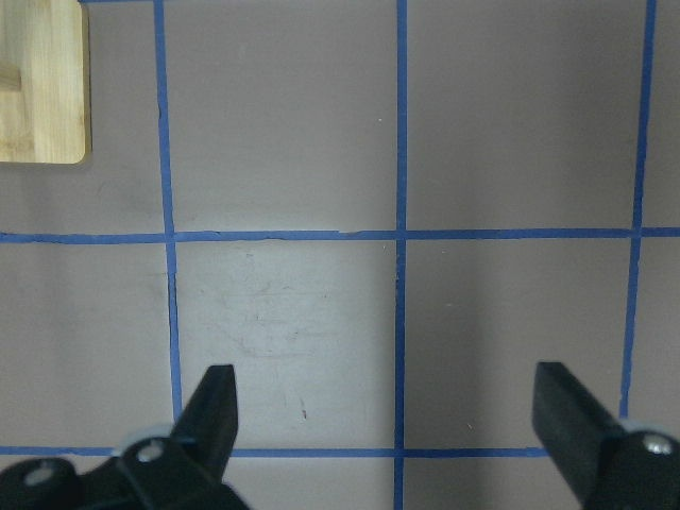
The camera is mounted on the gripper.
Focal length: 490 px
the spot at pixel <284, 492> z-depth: 0.526 metres
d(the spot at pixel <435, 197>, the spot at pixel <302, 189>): 0.136 metres
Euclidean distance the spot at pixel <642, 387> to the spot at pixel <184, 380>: 0.480 metres
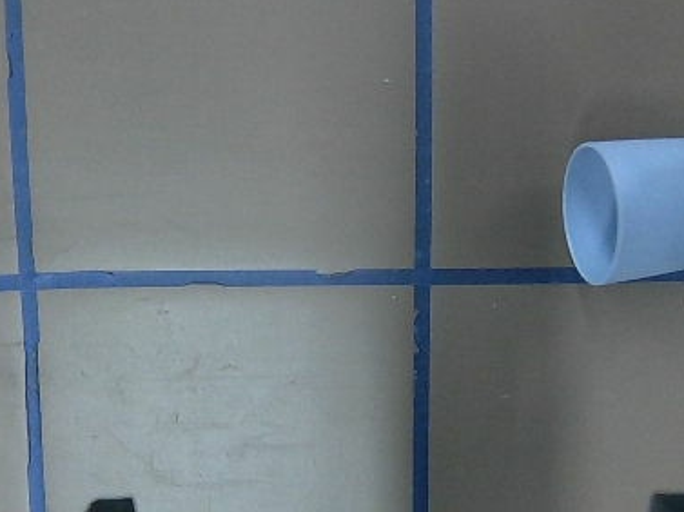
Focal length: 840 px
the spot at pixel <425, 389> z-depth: 0.509 metres
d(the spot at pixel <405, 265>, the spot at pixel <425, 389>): 0.076 metres
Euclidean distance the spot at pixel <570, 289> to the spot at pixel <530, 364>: 0.051 metres
